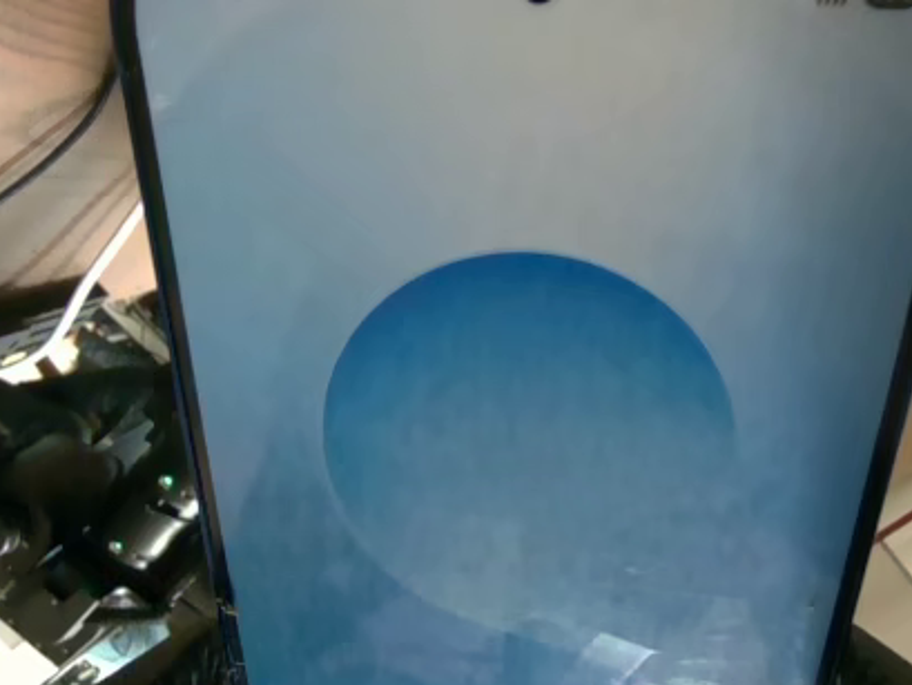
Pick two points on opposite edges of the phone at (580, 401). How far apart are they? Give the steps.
Actual size: about 7.7 cm
Edges: (183, 401), (906, 401)
Size in pixels = 906 - 183 = 723 px
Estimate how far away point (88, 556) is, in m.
0.437
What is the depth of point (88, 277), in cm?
56.4
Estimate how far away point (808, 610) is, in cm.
8.4
